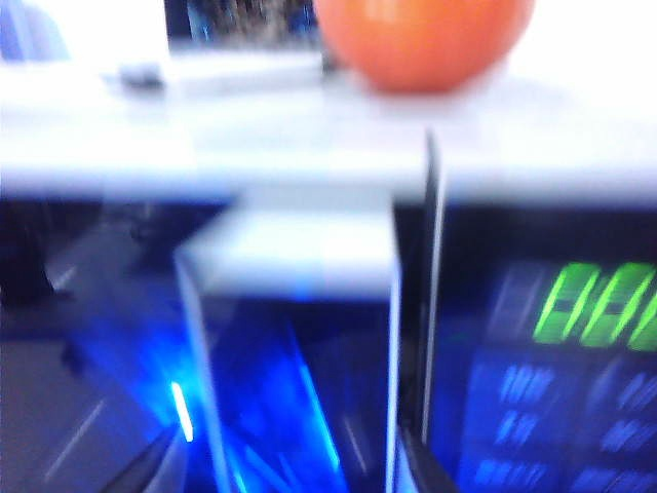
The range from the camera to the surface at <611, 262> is 3.9 in.
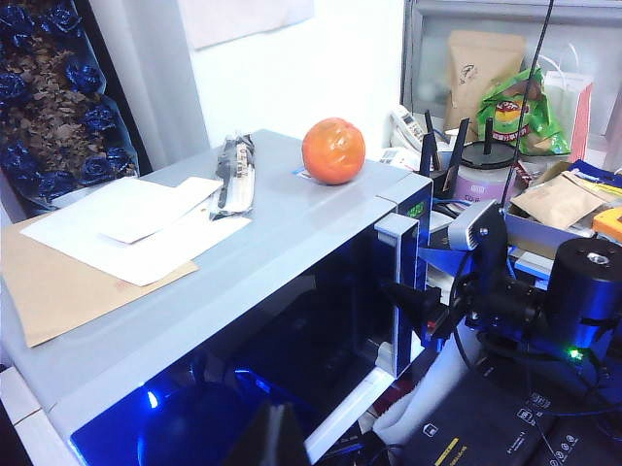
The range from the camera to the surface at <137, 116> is 34.8 in.
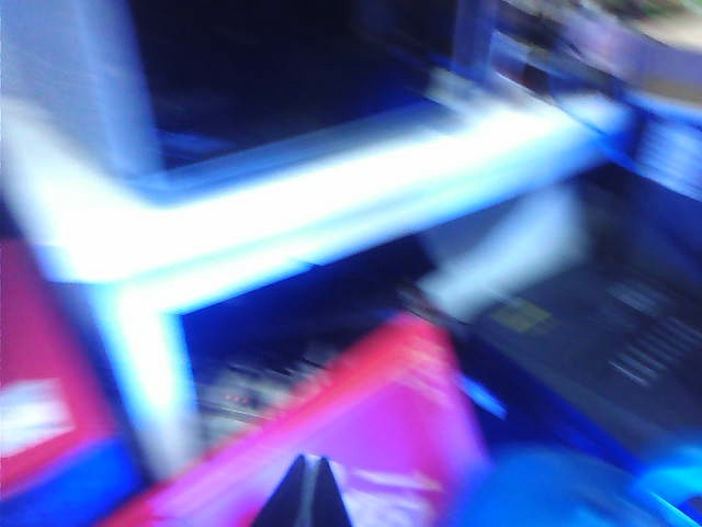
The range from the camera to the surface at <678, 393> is 21.8 in.
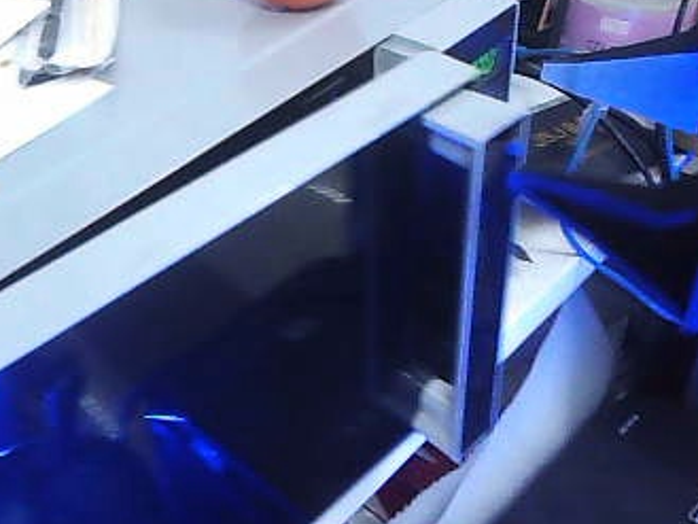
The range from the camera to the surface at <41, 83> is 18.0 in.
